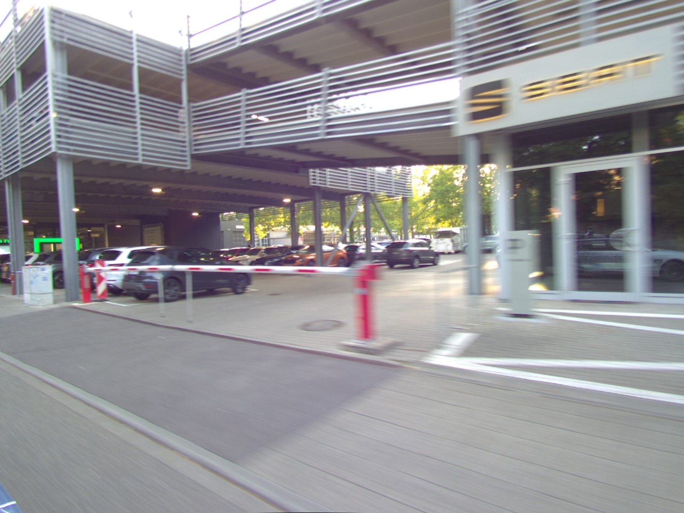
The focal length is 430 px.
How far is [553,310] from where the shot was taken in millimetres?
7768

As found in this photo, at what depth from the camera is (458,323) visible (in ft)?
22.6

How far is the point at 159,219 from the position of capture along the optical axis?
38085 millimetres

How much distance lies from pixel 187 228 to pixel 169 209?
23.2ft

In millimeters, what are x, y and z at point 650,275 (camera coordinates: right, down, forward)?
(5109, 304, 7511)

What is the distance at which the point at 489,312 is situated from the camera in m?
7.48

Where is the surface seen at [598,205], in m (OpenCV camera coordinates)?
(9.66, -1.87, 16.92)

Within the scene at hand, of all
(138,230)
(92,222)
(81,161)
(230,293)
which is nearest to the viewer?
(230,293)

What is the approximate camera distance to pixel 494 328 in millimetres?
6436

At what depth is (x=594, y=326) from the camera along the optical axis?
615 cm

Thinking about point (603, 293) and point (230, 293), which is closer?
point (603, 293)

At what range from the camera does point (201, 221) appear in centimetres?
3964

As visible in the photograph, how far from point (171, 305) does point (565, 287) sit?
9212mm

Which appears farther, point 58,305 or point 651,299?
point 58,305

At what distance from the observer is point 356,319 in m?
7.70

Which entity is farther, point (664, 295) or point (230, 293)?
point (230, 293)

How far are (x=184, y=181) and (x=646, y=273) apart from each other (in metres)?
19.4

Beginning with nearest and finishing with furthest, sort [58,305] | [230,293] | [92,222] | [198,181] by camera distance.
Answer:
[58,305]
[230,293]
[198,181]
[92,222]

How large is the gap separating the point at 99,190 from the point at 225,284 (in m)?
14.4

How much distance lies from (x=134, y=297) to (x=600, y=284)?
37.8ft

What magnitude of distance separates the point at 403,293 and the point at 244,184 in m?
15.7

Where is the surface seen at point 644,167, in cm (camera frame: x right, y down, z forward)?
(498, -143, 745)

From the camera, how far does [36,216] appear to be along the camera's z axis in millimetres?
33202
